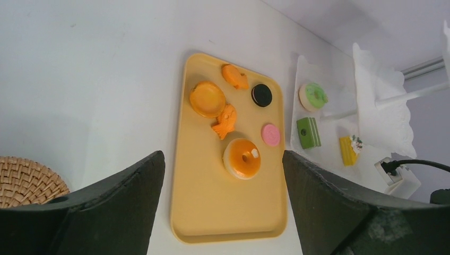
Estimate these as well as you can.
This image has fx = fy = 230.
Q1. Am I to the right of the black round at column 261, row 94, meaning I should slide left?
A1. no

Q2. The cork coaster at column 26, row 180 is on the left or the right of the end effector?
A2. left

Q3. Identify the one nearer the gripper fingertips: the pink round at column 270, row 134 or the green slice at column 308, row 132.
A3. the pink round

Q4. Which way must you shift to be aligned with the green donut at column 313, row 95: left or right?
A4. right

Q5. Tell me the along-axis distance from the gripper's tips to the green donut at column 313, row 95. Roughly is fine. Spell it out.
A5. three hundred seven millimetres

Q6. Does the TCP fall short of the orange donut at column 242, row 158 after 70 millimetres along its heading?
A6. yes

